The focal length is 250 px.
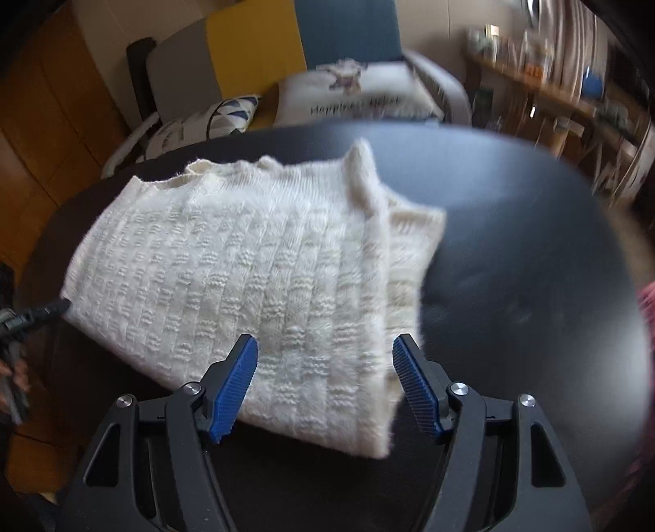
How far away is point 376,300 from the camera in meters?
0.16

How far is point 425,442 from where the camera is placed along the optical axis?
137 millimetres

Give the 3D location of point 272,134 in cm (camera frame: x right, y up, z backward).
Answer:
(-8.5, 23.2, -37.1)

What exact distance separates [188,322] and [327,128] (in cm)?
34.0

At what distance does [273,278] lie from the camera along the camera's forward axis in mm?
181

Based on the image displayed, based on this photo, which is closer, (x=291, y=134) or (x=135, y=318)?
(x=135, y=318)

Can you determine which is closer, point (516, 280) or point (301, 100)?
point (516, 280)

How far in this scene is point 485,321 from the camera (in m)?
0.18

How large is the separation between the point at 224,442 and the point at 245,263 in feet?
0.49

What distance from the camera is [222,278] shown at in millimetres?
185

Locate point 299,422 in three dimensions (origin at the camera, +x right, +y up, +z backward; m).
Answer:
(-0.013, -0.086, -0.128)

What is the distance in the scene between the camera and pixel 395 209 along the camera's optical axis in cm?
21.1

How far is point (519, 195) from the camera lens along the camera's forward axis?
233 millimetres

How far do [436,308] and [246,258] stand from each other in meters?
0.16

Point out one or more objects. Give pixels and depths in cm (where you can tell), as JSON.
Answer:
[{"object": "sweater", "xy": [246, 282], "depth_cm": 18.2}, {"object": "sofa", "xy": [254, 53]}, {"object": "table", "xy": [512, 254], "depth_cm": 19.9}]

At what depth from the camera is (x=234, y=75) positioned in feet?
2.45

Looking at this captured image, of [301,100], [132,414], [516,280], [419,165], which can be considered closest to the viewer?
[132,414]

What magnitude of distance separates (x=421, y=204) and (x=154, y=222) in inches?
11.64
